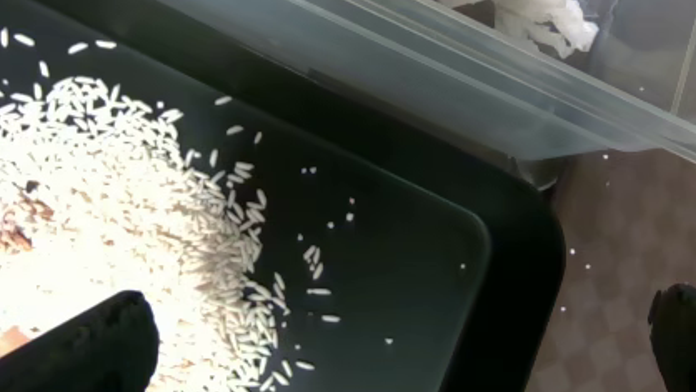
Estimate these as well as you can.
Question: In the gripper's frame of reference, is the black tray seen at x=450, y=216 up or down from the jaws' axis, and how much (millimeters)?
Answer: down 55 millimeters

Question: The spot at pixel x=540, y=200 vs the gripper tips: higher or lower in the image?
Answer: higher

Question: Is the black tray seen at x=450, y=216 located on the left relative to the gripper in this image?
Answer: no

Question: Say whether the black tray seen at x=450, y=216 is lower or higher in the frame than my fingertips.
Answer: higher

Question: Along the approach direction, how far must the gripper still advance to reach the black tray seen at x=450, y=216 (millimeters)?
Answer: 107 millimeters

